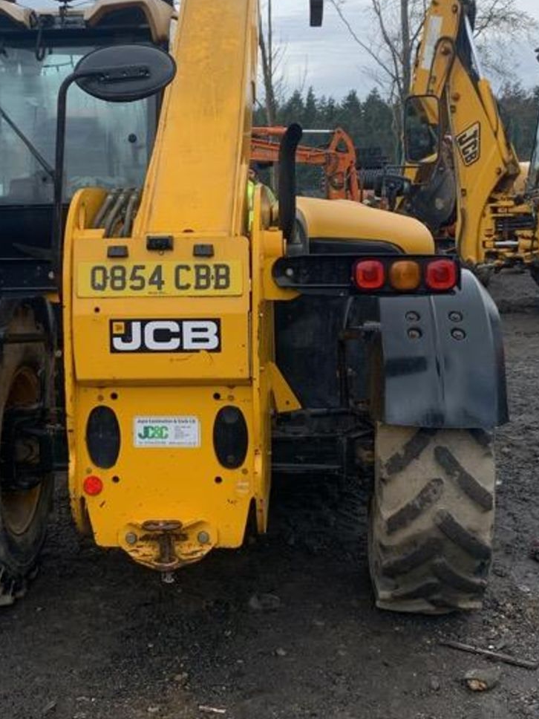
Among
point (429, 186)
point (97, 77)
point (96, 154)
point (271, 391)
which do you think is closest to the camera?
point (97, 77)

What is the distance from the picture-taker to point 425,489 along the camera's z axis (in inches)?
136

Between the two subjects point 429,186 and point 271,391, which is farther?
point 429,186

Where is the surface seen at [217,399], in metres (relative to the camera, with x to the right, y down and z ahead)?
(-0.17, 0.12, 3.19)

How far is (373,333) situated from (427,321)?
0.85ft

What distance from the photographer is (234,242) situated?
312cm

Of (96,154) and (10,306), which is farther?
(96,154)

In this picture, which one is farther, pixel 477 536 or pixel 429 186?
pixel 429 186

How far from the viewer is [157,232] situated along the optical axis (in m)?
3.20

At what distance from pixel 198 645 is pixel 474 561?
994 millimetres

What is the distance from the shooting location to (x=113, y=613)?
3.83 meters

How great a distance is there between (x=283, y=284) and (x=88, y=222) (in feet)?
2.33

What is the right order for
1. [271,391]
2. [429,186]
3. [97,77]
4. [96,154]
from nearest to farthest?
[97,77], [271,391], [96,154], [429,186]

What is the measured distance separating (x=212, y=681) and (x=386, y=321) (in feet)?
4.31

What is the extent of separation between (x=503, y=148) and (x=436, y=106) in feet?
2.78

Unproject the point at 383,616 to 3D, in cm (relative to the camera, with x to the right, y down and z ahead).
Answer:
(41, 92, 379)

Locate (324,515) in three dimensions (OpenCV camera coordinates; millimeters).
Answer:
(254, 717, 4817)

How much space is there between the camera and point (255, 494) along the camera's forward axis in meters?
3.24

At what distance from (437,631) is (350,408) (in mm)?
826

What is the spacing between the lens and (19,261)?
356 centimetres

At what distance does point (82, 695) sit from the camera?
3302 millimetres

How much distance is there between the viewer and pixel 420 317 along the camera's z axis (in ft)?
11.4

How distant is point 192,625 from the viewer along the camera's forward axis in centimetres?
375
